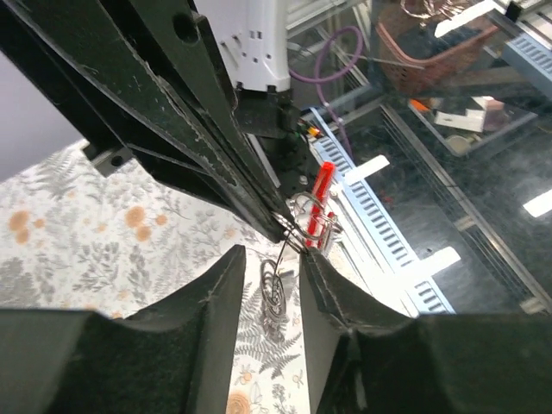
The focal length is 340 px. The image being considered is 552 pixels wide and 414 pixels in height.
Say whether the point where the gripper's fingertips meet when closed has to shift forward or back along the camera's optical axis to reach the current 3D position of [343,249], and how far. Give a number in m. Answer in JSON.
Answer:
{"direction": "forward", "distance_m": 0.345}

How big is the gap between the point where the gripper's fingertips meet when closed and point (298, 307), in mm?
347

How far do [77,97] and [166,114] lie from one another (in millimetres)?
52

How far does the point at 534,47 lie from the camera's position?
1.823 ft

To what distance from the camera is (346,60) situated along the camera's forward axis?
0.633 meters

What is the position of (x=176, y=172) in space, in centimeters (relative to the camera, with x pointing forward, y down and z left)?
(15.9, -1.8, 4.8)

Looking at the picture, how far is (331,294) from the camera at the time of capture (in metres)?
0.089

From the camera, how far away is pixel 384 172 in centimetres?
52.6

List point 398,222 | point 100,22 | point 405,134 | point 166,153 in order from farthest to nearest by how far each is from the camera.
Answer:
point 405,134
point 398,222
point 166,153
point 100,22

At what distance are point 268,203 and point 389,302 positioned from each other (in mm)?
381

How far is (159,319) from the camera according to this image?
0.068 metres

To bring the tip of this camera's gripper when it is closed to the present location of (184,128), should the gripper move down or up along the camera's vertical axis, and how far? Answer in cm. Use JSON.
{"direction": "up", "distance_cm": 4.7}

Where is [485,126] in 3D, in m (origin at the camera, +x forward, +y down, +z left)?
(0.520, -0.134, -0.325)

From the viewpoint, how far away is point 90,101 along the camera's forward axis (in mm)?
127

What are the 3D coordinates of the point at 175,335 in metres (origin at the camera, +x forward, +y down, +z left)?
(0.049, 0.018, 0.015)

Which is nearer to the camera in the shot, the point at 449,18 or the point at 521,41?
the point at 521,41

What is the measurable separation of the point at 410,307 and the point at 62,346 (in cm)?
47.1

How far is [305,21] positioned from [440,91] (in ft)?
1.062

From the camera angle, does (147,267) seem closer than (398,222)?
No

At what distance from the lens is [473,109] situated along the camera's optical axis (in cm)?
53.5

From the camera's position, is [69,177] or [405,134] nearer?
[405,134]

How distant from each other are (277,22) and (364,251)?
12.78 inches

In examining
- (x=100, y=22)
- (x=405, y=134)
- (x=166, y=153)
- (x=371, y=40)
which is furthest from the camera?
(x=371, y=40)

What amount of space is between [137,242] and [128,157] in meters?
0.452

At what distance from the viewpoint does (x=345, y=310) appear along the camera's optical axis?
78mm

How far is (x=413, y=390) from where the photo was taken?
33 millimetres

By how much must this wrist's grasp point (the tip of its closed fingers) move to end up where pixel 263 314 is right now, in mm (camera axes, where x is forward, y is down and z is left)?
(333, 129, 17)
